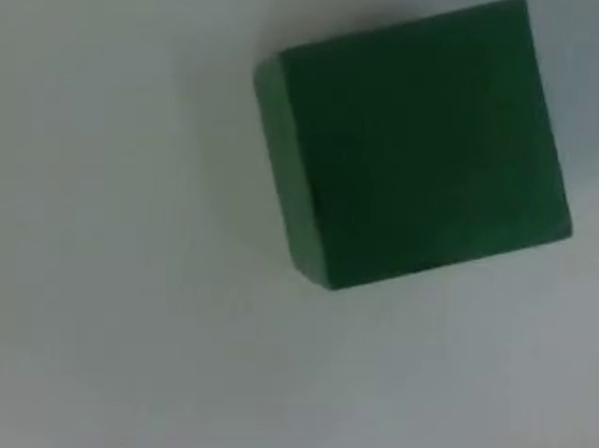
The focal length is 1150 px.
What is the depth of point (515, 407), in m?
0.277
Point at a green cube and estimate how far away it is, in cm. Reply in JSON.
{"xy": [411, 138], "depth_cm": 22.9}
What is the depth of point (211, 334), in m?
0.274
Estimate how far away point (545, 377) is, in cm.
27.7
